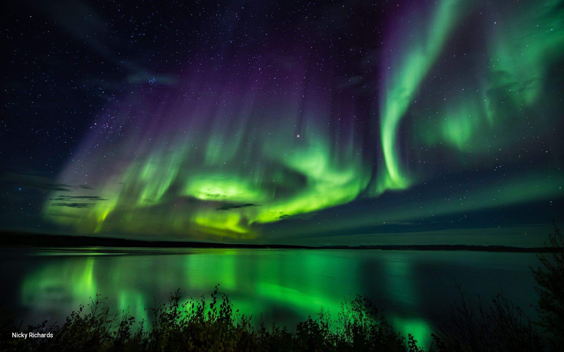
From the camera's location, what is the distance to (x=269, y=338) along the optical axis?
10.3 m

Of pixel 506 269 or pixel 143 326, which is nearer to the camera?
pixel 143 326

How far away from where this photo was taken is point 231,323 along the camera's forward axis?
9.51 metres

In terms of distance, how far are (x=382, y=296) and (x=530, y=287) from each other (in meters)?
27.1

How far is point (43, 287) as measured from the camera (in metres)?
28.4

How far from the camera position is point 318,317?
19656 millimetres

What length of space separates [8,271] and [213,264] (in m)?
40.0

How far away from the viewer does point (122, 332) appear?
952 cm

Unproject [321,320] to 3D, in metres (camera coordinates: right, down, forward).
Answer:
(2.54, 9.27, 16.03)

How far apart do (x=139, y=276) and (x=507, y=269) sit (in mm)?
88790

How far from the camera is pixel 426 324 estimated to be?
19594 mm

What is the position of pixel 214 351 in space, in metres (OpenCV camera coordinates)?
(-1.93, 5.02, 7.13)

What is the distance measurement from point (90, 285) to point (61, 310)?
14.2m

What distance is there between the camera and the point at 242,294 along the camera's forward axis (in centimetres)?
2959

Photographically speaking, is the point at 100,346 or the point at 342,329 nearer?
the point at 100,346

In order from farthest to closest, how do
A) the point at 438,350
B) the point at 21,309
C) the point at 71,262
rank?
1. the point at 71,262
2. the point at 21,309
3. the point at 438,350

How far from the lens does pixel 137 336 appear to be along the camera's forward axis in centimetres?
1155

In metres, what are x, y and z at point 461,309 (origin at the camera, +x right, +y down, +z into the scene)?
(17.28, 12.85, 23.97)

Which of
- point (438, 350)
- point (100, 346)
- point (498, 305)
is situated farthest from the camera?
point (438, 350)

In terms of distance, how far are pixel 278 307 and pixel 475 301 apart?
22.3 metres

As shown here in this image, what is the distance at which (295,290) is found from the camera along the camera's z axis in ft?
109

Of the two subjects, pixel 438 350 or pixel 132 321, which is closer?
pixel 438 350

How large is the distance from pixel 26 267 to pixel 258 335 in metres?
57.6
